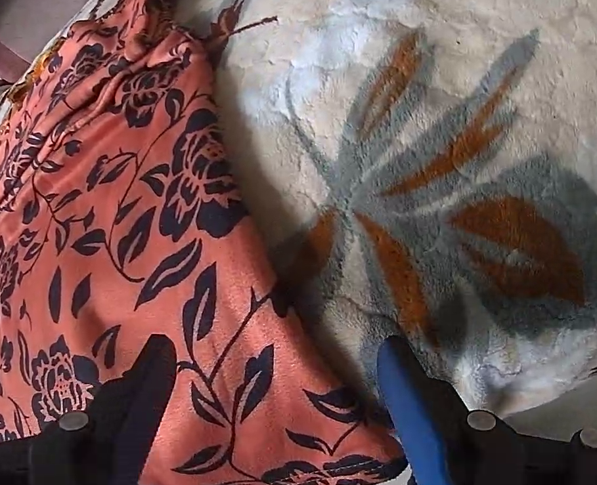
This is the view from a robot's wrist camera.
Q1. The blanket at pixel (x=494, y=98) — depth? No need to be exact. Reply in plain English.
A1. Relative to the camera, the blanket at pixel (x=494, y=98) sits at a depth of 124 millimeters.

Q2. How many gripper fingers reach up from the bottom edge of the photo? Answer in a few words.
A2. Two fingers

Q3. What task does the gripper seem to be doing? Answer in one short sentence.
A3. It seems to be handling a patterned cloth on a bed-like surface.

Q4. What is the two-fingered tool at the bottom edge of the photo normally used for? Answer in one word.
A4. Gripping

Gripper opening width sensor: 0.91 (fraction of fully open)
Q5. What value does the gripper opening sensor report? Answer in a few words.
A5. 0.91 of fully open

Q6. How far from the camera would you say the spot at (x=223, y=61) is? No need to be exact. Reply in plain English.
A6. The image puts the spot at (x=223, y=61) at a depth of 216 millimeters.

